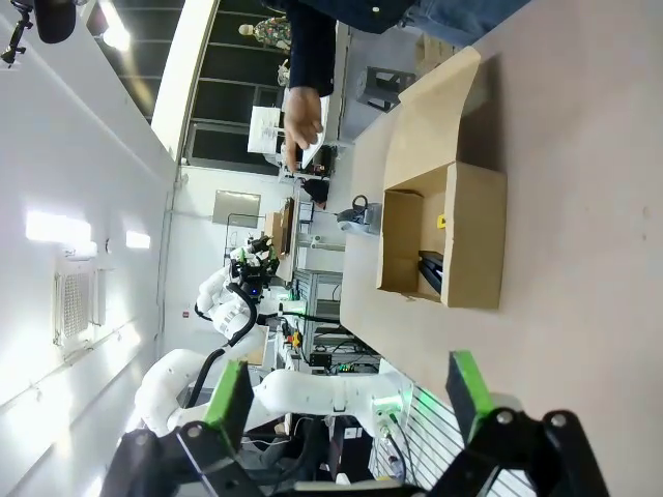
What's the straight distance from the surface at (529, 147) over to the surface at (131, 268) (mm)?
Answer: 4605 millimeters
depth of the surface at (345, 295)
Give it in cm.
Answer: 115.5 centimeters
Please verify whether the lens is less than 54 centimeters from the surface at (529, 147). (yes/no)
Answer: Yes
